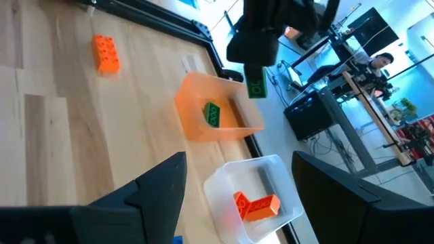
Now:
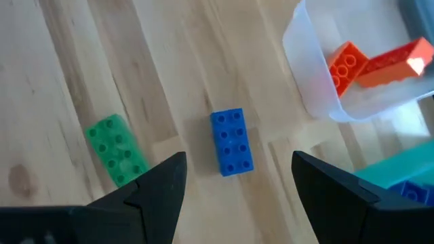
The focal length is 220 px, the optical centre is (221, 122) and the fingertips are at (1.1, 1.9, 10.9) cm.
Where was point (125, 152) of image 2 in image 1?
out of view
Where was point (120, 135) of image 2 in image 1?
out of view
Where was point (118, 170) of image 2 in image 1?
out of view
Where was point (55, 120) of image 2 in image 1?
out of view
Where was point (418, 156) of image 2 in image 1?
out of view
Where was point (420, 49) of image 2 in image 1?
[274, 201]
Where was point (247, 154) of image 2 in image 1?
out of view
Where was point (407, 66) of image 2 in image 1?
[270, 209]
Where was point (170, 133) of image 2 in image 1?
out of view
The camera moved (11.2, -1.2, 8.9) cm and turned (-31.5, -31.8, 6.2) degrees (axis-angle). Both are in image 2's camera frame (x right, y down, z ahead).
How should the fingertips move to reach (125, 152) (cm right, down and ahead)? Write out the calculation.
Match in image 1: out of view, so can't triangulate
Depth by eye ≈ 20.2 cm
Right of the camera = (x − centre x) × depth / focal length = (125 − 221) × 20.2 / 220 = -8.8 cm
Down from the camera = (y − centre y) × depth / focal length = (152 − 122) × 20.2 / 220 = 2.8 cm
From the fingertips = (right, down, depth) − fingertips = (-8.8, 2.8, 20.2) − (1.1, 1.9, 10.9) = (-9.9, 0.9, 9.3) cm
Between the fingers? no
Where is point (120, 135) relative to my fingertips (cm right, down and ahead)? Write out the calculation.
Match in image 1: out of view, so can't triangulate
Depth by eye ≈ 20.3 cm
Right of the camera = (x − centre x) × depth / focal length = (120 − 221) × 20.3 / 220 = -9.3 cm
Down from the camera = (y − centre y) × depth / focal length = (135 − 122) × 20.3 / 220 = 1.2 cm
From the fingertips = (right, down, depth) − fingertips = (-9.3, 1.2, 20.3) − (1.1, 1.9, 10.9) = (-10.4, -0.7, 9.4) cm
Between the fingers? no
